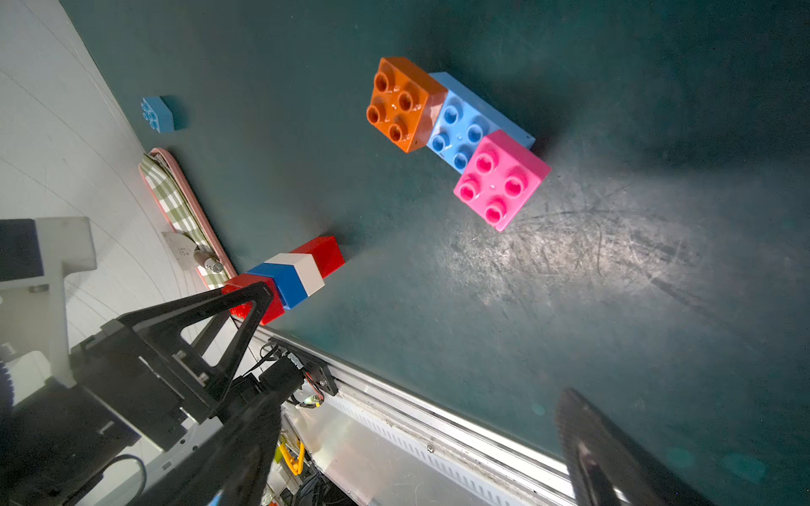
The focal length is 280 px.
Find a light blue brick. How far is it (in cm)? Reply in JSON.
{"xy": [158, 117], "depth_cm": 40.6}
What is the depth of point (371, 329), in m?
0.335
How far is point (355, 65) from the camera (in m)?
0.199
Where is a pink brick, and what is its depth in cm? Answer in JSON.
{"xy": [504, 173], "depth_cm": 13.0}
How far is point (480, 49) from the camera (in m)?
0.150
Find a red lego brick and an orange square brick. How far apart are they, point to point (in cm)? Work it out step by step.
Red lego brick: at (325, 250), depth ≈ 28.8 cm
Orange square brick: at (409, 95), depth ≈ 13.7 cm
Offset in the image plane ≈ 11.0 cm
Depth offset = 28.8 − 13.7 = 15.1 cm
Distance = √(offset in the image plane² + depth offset²) = √(11.0² + 15.1²) = 18.7 cm
